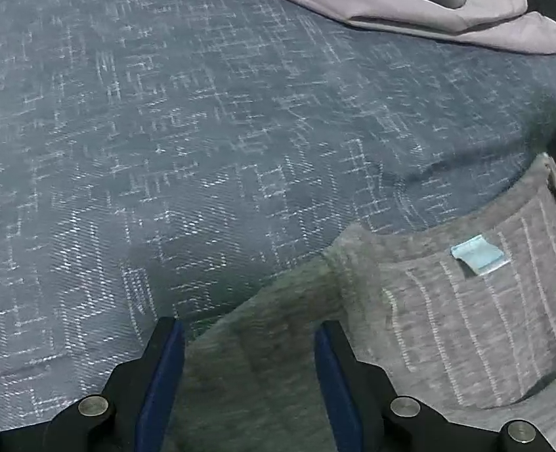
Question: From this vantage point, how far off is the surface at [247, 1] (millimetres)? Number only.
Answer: 254

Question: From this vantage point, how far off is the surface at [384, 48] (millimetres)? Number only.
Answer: 257

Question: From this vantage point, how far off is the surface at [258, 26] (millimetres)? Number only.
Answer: 244

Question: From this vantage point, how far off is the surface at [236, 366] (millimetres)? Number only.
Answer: 146

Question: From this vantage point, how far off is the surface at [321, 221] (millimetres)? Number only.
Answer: 184

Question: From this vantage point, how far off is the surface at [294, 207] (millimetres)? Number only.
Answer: 186

